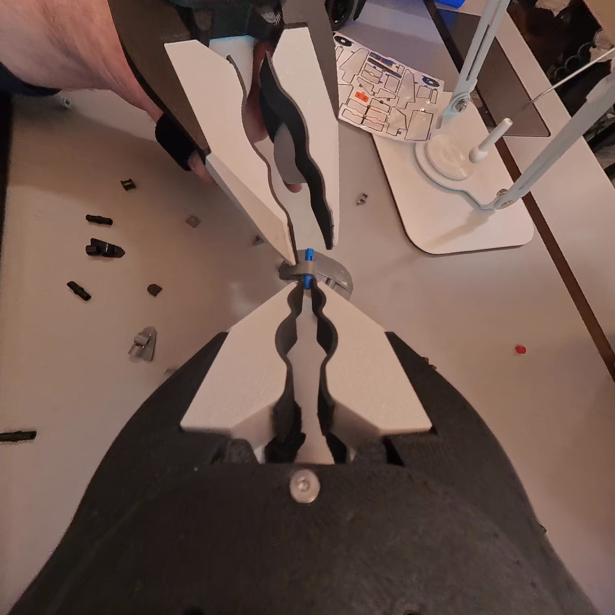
more remote of the small grey connector near (x=307, y=266) and the red stud near (x=520, y=349): The red stud.
depth of the surface at (x=326, y=195): 13.9 cm.
the sticker sheet near (x=382, y=90) distance from viewpoint: 31.4 cm.
the surface at (x=181, y=545) distance from lens: 4.2 cm.
the surface at (x=578, y=179) depth: 35.0 cm.
camera-to-surface at (x=364, y=270) distance: 23.9 cm.
the surface at (x=414, y=542) distance to camera: 4.3 cm.
